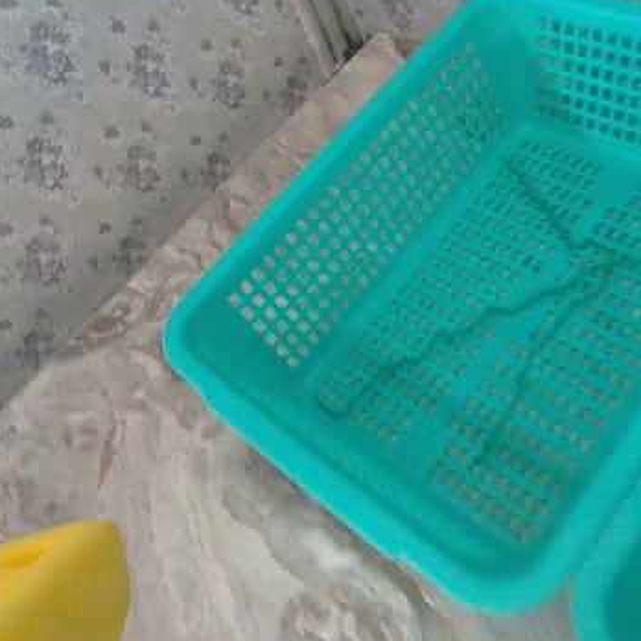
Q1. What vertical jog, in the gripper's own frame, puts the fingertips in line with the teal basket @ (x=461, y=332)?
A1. 6.4 inches down

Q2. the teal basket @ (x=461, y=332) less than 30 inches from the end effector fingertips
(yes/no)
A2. yes

